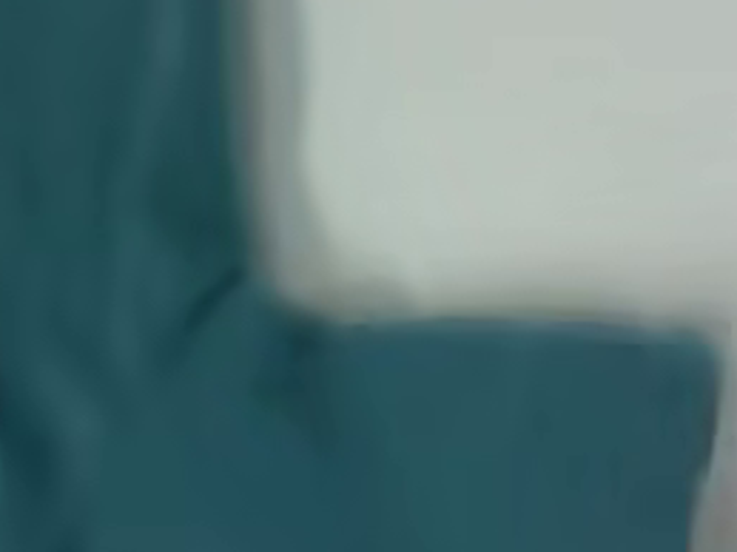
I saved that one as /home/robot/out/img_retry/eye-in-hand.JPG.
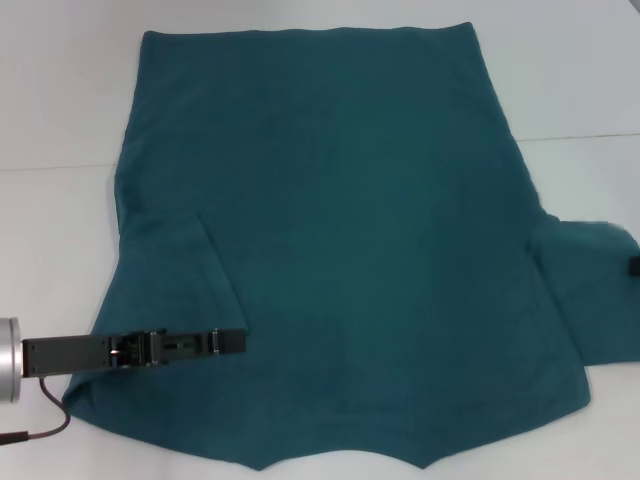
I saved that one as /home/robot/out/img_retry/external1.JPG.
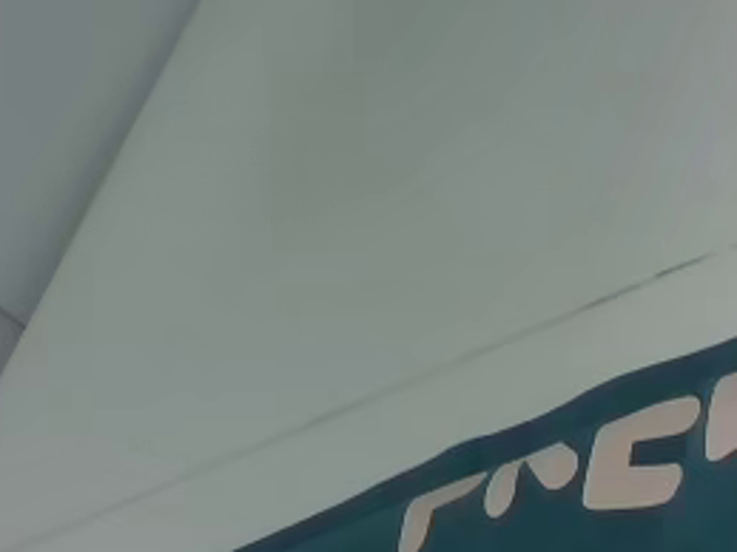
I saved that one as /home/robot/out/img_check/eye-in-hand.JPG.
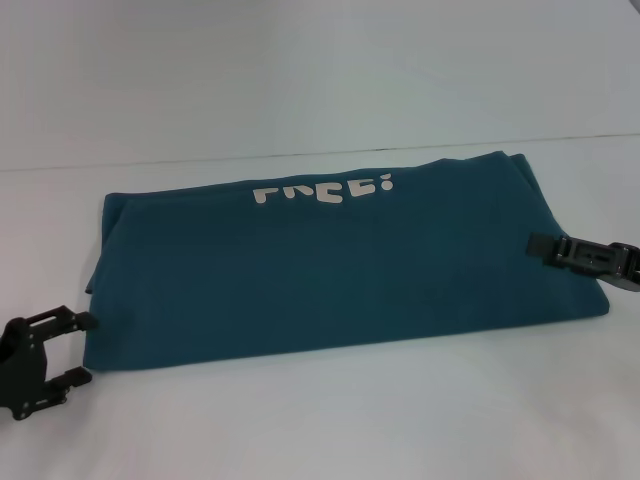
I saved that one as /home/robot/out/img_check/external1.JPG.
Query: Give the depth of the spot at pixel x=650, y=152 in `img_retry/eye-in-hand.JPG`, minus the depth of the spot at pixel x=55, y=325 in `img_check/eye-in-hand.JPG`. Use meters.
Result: -0.772
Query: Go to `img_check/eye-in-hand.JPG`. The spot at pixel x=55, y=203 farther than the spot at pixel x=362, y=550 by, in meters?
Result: 0.580
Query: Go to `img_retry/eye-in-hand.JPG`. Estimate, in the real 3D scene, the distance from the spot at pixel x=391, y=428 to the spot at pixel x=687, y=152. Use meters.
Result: 0.060
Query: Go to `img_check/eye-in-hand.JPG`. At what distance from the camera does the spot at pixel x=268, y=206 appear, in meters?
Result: 0.869
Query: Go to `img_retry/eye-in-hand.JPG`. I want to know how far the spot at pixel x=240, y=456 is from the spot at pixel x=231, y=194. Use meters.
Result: 0.045
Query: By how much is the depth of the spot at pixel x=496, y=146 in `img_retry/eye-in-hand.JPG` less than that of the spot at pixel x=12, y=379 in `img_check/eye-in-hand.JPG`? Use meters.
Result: 0.763
